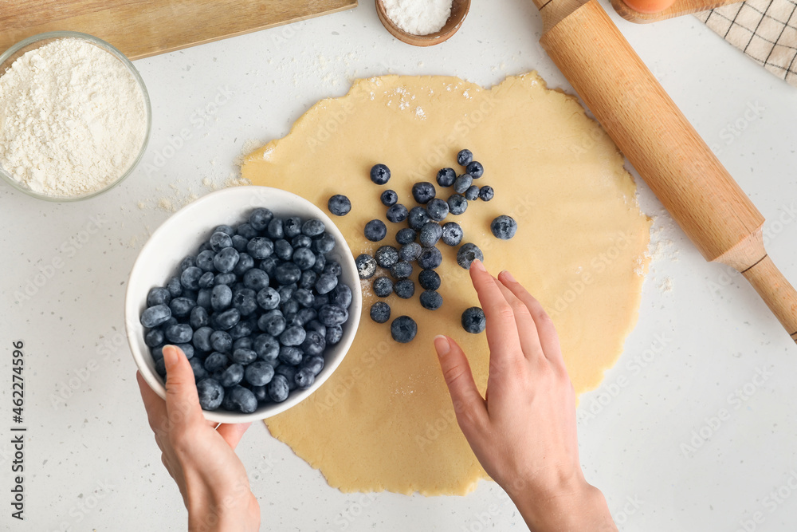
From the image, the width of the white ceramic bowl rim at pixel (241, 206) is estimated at 14.4 centimetres.
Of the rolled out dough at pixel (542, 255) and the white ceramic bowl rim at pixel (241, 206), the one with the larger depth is the rolled out dough.
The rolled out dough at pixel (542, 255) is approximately 32.6 centimetres in width.
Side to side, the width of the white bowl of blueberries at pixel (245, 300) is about 15.0 centimetres.
